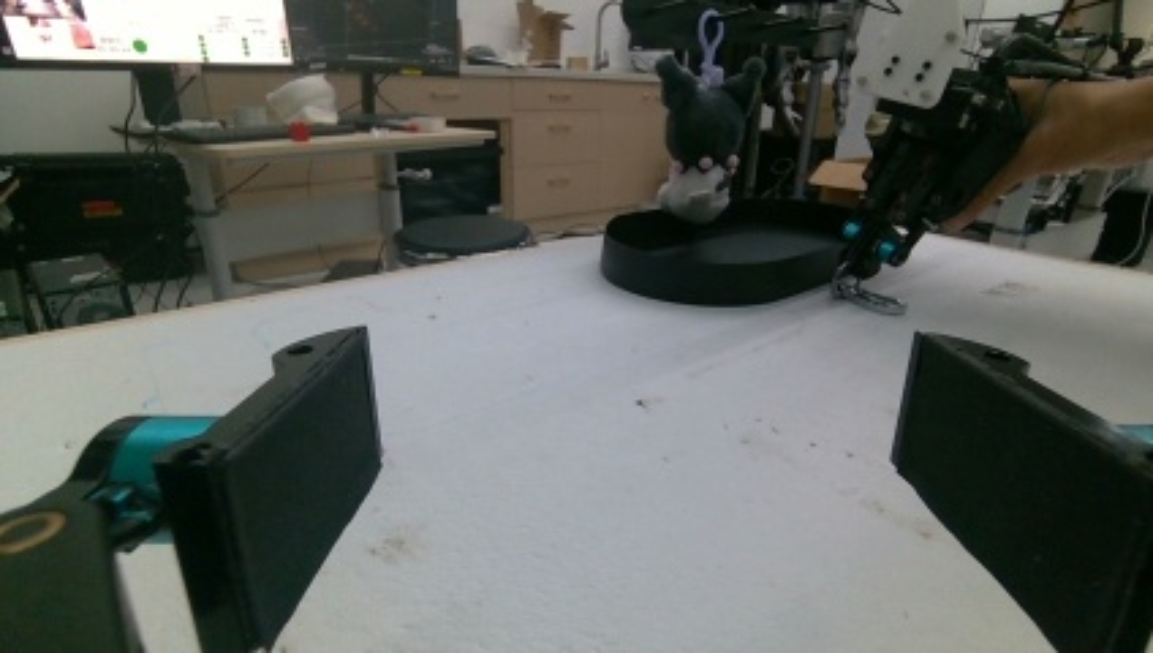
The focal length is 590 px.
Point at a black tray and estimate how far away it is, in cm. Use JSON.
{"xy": [667, 265], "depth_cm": 39.1}
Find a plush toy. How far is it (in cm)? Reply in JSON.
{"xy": [705, 107], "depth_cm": 45.0}
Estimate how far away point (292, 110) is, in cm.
163.1
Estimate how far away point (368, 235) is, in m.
2.00
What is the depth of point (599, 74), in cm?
300.2
